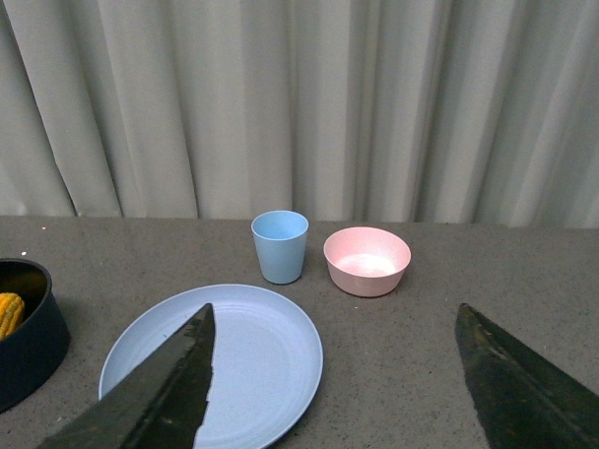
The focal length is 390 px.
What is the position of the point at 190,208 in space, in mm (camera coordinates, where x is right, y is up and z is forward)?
(-199, 30, 716)

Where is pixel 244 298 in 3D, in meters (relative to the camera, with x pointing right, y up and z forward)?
(-0.070, -0.095, 0.501)

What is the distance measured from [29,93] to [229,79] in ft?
1.081

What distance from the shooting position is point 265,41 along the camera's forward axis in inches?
22.30

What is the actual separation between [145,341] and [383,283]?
0.297 m

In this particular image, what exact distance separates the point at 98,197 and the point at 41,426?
1.402 ft

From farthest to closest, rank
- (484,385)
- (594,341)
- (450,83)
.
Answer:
(450,83)
(594,341)
(484,385)

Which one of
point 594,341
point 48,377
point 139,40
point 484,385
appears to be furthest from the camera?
point 139,40

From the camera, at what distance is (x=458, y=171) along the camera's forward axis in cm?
67.1

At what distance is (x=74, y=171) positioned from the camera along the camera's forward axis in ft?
2.193

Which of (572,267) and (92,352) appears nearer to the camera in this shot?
(92,352)

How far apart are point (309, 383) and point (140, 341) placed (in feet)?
0.654

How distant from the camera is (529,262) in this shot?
0.600 m

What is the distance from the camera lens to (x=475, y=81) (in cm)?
59.8

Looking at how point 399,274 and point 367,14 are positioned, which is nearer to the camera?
point 399,274

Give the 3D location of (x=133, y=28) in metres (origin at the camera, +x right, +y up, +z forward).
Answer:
(-0.233, 0.277, 0.546)

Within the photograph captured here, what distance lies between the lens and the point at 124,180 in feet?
2.304

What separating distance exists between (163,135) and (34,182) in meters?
0.270

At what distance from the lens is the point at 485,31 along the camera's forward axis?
563mm

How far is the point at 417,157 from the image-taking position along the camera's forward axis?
26.03 inches

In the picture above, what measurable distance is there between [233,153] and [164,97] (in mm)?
137

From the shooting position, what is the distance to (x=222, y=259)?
610mm

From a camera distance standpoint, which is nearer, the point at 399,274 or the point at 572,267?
the point at 399,274
